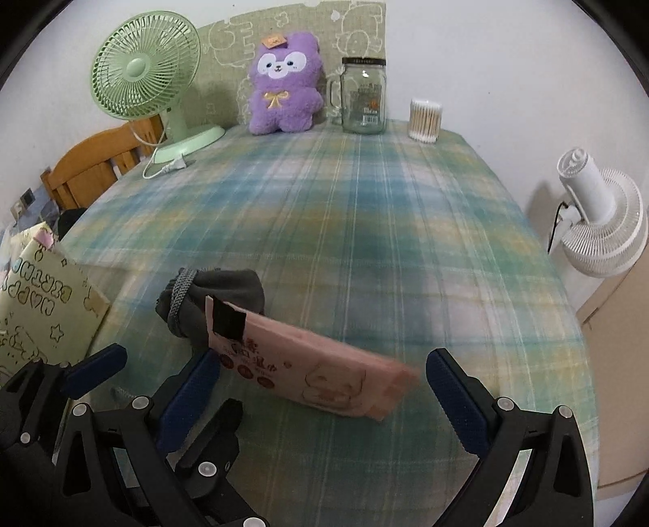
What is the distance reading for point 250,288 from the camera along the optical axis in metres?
0.14

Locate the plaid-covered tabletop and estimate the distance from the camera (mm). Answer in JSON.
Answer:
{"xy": [366, 226], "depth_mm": 201}

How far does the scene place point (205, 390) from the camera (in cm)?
8.8

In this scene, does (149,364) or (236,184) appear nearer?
(149,364)

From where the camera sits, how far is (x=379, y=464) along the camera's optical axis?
92 mm

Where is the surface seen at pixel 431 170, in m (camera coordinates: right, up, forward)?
(0.138, 0.138, 0.273)

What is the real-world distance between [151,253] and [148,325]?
86 mm

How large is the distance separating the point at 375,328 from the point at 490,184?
26.8 centimetres

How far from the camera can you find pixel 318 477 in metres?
0.09

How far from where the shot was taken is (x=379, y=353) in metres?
0.13

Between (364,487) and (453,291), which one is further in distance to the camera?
(453,291)

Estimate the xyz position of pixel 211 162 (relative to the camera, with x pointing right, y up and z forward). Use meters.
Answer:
(-0.169, 0.178, 0.326)

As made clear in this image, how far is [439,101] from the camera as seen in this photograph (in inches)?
14.68

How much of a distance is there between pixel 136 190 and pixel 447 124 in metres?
0.61

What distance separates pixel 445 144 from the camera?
1.127ft

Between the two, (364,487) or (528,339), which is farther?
(528,339)

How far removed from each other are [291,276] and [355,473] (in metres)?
0.13

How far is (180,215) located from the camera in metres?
0.24
